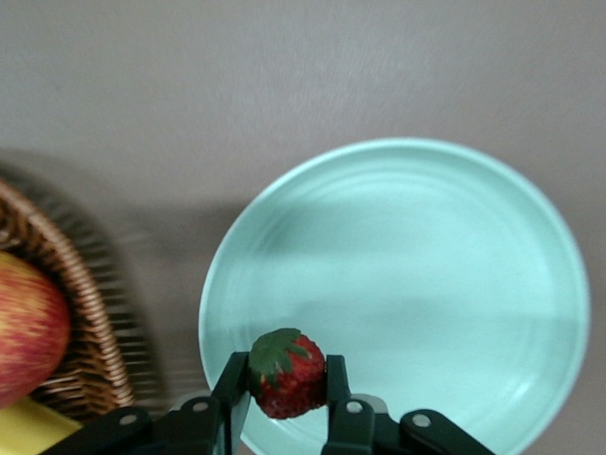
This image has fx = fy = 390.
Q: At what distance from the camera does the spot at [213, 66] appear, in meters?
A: Approx. 0.198 m.
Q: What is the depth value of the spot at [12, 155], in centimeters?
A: Approx. 20.8 cm.
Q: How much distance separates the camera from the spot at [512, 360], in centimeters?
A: Approx. 21.5 cm.
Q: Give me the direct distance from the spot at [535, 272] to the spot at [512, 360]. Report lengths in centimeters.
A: Approx. 5.3 cm.
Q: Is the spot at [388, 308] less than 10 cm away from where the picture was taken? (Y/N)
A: N.
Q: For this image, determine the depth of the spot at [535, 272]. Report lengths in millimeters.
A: Approx. 202 mm.
